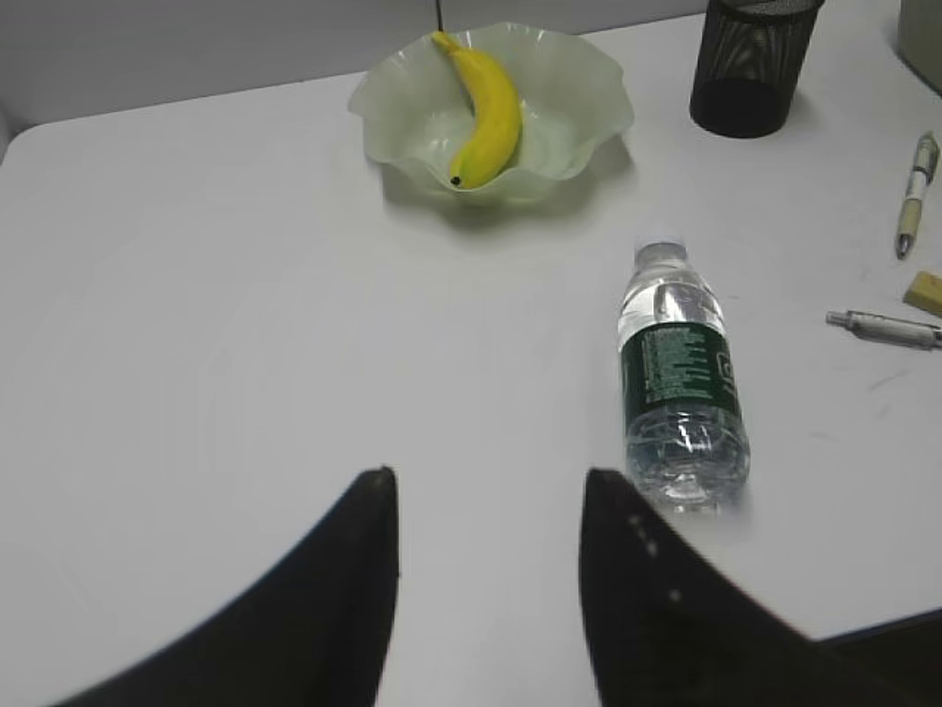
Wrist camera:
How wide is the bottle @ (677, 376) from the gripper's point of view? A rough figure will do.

About 6 cm.

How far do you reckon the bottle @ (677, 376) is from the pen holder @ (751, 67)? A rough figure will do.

About 30 cm.

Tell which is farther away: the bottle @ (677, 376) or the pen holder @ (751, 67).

The pen holder.

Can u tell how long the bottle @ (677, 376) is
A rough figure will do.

About 16 cm.

